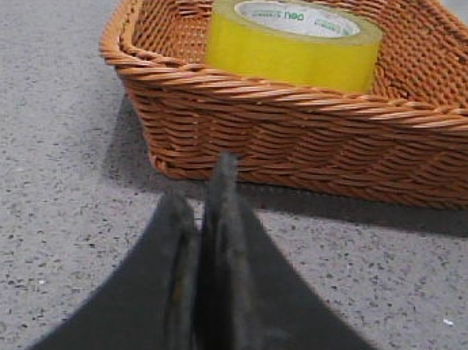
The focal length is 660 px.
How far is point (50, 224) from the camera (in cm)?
28.6
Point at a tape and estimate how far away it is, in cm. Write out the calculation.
Location: (280, 40)
Edges: (209, 27), (376, 56)
Apparent size = sqrt((376 - 209)^2 + (56 - 27)^2) = 169 px
True size ≈ 10.5 cm
Depth = focal length * true size / apparent size = 660 * 10.5 / 169 = 41.0 cm
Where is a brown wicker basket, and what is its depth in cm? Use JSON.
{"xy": [455, 121], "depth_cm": 29.5}
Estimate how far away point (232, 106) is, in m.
0.298
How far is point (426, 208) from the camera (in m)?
0.352
